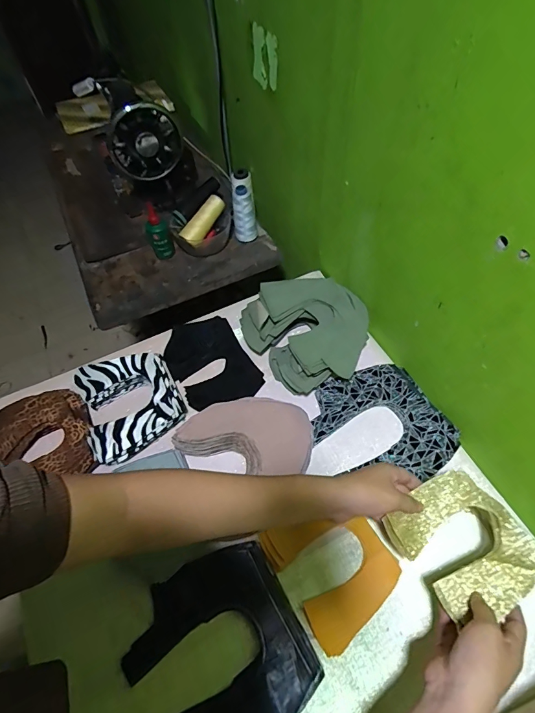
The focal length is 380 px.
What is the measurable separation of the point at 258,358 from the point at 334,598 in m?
0.36

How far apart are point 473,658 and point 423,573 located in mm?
157

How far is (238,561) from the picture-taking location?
1.542ft

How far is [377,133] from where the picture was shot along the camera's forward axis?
0.47 metres

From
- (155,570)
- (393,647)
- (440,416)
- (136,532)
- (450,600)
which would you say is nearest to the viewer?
(136,532)

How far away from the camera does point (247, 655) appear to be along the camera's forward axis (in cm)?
42.7

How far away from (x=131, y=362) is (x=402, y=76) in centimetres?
50.3

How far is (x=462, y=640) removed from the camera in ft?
1.06

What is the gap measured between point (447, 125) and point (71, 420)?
591mm

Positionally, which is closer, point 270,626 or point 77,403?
point 270,626

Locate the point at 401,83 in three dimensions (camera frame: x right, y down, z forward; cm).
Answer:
(13.7, -27.8, 39.1)

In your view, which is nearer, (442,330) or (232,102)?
(442,330)

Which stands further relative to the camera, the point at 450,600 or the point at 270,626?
the point at 270,626

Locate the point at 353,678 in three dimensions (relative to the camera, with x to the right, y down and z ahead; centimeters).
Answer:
(9.3, 34.8, 41.5)

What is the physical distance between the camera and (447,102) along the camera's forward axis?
0.35 m

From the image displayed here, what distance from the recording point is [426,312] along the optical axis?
505 millimetres

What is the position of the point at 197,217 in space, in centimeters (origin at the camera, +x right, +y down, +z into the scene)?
(-13.7, -27.1, 75.0)

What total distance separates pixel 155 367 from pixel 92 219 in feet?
1.59

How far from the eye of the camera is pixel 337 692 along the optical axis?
409 mm

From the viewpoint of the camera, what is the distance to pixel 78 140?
1.00m

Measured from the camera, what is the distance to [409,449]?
534mm

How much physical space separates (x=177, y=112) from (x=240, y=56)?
430 mm

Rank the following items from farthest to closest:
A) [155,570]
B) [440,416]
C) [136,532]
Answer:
[440,416] > [155,570] > [136,532]
